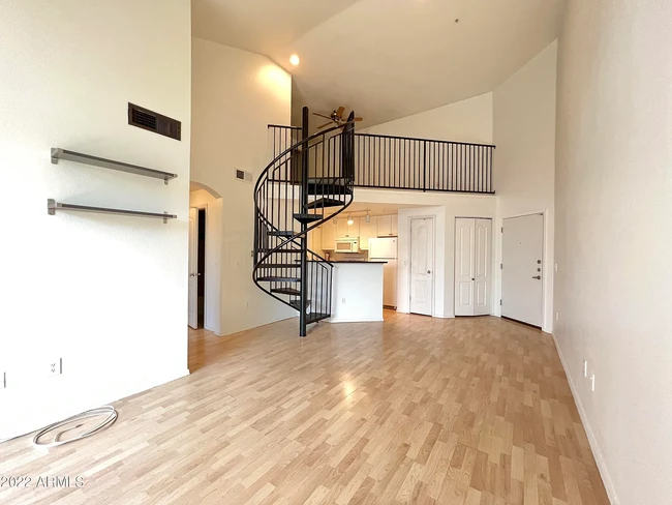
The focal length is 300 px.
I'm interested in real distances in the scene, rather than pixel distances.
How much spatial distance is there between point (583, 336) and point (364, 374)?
2.00 m

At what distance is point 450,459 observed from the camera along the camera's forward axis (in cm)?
191

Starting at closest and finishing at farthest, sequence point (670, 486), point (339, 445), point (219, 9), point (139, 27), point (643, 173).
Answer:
point (670, 486)
point (643, 173)
point (339, 445)
point (139, 27)
point (219, 9)

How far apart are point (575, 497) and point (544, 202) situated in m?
4.61

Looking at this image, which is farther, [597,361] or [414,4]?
[414,4]

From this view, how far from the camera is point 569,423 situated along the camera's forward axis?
2350 millimetres

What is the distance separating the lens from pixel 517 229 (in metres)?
5.67

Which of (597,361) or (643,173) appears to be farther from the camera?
(597,361)

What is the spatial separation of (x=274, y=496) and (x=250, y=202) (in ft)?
14.3

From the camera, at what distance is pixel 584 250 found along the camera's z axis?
254cm

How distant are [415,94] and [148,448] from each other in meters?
7.53

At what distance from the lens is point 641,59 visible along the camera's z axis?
1421 millimetres

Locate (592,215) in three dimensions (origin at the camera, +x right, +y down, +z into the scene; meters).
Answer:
(1.93, -0.28, 2.28)

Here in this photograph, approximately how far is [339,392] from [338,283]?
3.00 metres

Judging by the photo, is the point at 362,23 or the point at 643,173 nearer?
the point at 643,173

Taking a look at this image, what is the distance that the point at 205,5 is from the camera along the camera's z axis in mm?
3965

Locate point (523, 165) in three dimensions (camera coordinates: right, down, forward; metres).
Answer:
(3.45, -1.61, 5.57)

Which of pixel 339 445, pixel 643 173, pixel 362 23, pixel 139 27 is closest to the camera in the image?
pixel 643 173

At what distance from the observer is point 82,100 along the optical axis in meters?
2.39

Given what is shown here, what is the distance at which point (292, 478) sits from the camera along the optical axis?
1741 millimetres

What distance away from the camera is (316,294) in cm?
558

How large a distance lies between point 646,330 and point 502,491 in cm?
112

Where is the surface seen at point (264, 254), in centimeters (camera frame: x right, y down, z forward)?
(-112, 2, 470)
